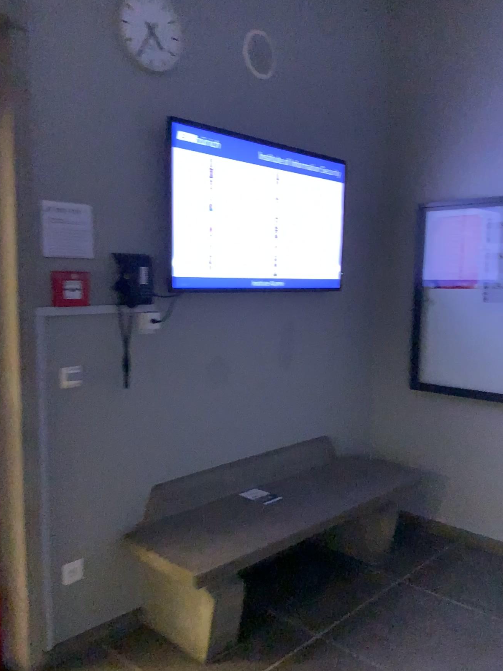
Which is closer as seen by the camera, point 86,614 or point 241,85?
point 86,614

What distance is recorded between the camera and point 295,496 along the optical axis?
3.05 meters

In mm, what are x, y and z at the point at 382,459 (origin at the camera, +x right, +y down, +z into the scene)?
(829, 786, 3870)

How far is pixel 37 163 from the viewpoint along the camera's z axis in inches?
87.5

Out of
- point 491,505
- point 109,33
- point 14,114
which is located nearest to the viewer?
point 14,114

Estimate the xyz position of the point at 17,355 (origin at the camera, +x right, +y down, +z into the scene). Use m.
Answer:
(-0.85, 0.07, 2.23)

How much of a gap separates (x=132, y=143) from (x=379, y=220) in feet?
6.14

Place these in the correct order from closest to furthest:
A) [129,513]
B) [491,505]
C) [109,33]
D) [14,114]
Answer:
[14,114] → [109,33] → [129,513] → [491,505]

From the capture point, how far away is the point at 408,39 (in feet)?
12.1

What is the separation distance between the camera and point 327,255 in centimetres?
342

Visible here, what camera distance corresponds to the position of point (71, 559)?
8.12ft

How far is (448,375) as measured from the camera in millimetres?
3629

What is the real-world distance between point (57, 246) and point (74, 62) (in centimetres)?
70

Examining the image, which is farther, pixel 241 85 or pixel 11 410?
pixel 241 85

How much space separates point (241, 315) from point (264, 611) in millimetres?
1404

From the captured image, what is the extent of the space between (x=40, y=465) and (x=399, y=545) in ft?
7.11

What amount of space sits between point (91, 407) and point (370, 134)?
2.42 meters

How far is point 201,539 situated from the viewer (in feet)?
8.17

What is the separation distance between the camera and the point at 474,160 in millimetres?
3437

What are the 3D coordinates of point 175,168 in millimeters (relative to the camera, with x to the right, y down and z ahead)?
(-326, -713, 2619)

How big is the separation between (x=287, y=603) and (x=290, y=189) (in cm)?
205

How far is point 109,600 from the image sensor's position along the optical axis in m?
2.63

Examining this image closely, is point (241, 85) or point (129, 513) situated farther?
point (241, 85)
